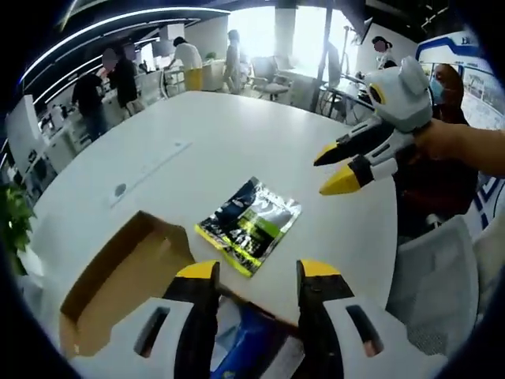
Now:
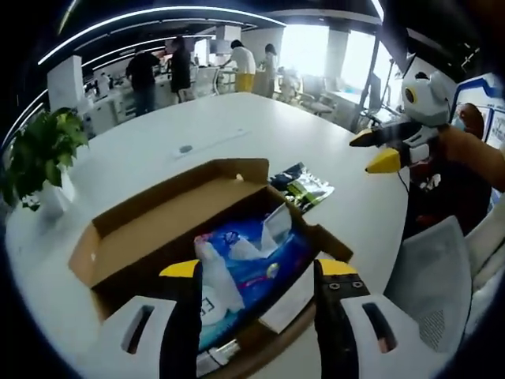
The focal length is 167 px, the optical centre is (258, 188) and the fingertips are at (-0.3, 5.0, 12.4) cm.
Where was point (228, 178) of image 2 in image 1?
[159, 238]
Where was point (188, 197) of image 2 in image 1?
[126, 267]
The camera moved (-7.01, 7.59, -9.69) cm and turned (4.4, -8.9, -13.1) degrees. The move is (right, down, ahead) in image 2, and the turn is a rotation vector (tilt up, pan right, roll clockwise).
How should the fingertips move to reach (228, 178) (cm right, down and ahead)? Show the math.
In image 1: (159, 238)
Lens distortion: noticeable, but triangulation still works here
With the camera's turn undone = (159, 238) rotated by (-4.4, 8.9, 13.1) degrees = (180, 228)
Shift in y = 228 - 178 = 50 px
Pixels from centre = 228 - 188 = 40 px
Depth = (focal length × move down - pixels from centre × move ahead) / shift = (167 × 7.59 - 40 × (-9.69)) / 50 = (1267.53 - (-387.6)) / 50 = 1655.13 / 50 = 33.1 cm
Right of the camera ≈ -6.1 cm
Down from the camera ≈ -1.9 cm
From the fingertips = (right, down, depth) - fingertips = (-6.1, -1.9, 33.1) - (-0.3, 5.0, 12.4) = (-5.8, -6.9, 20.7) cm
Between the fingers? no
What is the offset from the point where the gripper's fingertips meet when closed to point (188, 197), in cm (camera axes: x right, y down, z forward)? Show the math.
In image 1: (126, 267)
Lens distortion: too large to triangulate
Estimated depth ≈ 29.7 cm
Right of the camera ≈ -13.2 cm
Down from the camera ≈ 1.7 cm
From the fingertips = (right, down, depth) - fingertips = (-13.2, 1.7, 29.7) - (-0.3, 5.0, 12.4) = (-12.9, -3.3, 17.3) cm
Between the fingers? no
